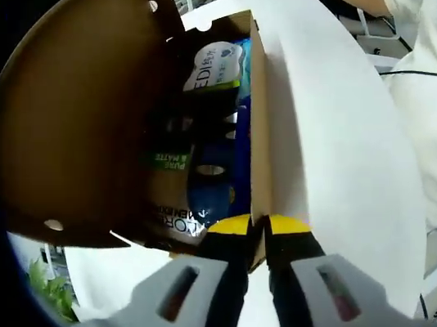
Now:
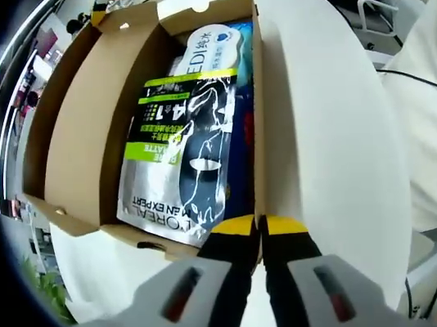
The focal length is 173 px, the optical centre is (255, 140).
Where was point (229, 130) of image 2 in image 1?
[232, 137]
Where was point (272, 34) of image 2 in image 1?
[275, 47]
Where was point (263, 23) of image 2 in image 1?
[266, 37]
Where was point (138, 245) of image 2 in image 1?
[146, 245]
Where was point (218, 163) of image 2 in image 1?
[222, 168]
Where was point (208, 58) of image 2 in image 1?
[213, 73]
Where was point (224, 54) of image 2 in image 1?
[227, 68]
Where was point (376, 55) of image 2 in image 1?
[380, 58]
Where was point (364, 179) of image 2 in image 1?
[372, 180]
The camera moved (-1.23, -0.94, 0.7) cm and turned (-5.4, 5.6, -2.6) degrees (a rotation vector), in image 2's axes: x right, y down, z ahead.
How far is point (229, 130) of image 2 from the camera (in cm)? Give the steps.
Match in image 1: (232, 137)
Lens distortion: small
With the camera's turn undone = (232, 137) rotated by (5.4, -5.6, 2.6) degrees = (215, 119)
Parallax in x = 215 − 229 = -14 px
Pixels from centre = 215 − 255 = -40 px
Depth = (focal length × move right − pixels from centre × move ahead) ÷ parallax = (173 × (-1.23) − (-40) × 0.7) ÷ (-14) = (-212.79 − (-28)) ÷ (-14) = -184.79 ÷ (-14) = 13.2 cm
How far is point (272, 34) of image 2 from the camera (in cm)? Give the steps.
Match in image 1: (275, 47)
Lens distortion: too large to triangulate
Depth by eye ≈ 26.0 cm
